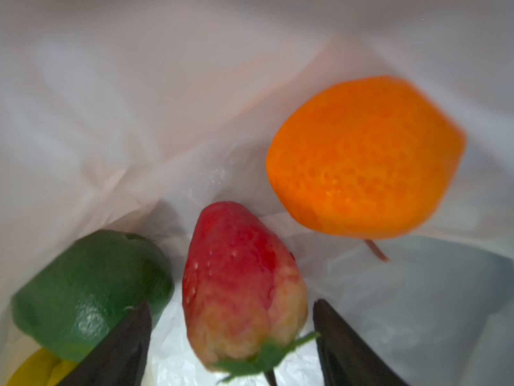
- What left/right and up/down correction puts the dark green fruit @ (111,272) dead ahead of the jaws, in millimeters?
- left by 63 millimetres and up by 3 millimetres
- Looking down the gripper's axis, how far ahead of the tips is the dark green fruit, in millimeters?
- 18 millimetres
